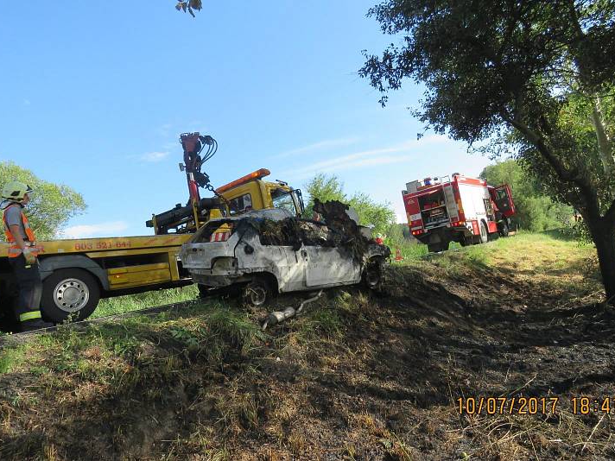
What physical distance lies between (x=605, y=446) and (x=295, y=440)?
9.10ft

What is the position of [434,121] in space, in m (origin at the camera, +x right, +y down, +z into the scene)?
(2.94, -2.53, 9.28)

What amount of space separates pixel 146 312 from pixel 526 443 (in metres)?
5.25

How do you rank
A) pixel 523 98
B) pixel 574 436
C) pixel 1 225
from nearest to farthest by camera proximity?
pixel 574 436 < pixel 523 98 < pixel 1 225

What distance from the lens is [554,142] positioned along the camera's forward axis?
9.32m

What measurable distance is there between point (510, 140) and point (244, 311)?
29.1 ft

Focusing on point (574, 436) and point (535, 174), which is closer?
point (574, 436)

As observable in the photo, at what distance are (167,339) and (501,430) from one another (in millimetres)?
3668

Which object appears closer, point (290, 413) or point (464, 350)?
point (290, 413)

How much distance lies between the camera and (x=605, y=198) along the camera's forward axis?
9758 millimetres

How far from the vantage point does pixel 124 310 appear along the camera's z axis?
9.03m

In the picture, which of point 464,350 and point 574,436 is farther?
point 464,350

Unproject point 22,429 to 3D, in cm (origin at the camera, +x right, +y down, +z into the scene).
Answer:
(-221, 154, 320)

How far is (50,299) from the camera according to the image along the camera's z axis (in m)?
6.07

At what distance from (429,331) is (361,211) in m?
26.9

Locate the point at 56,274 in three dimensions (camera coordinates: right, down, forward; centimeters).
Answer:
(-376, 67, 619)

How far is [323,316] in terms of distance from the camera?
6151 millimetres

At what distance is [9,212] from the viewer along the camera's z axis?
17.8 ft

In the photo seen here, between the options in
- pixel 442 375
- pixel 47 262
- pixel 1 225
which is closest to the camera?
pixel 442 375

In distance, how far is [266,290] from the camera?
626cm

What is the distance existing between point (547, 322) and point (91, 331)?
26.3 ft

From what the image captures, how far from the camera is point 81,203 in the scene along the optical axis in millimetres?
35431

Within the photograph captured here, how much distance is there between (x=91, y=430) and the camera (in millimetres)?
3375
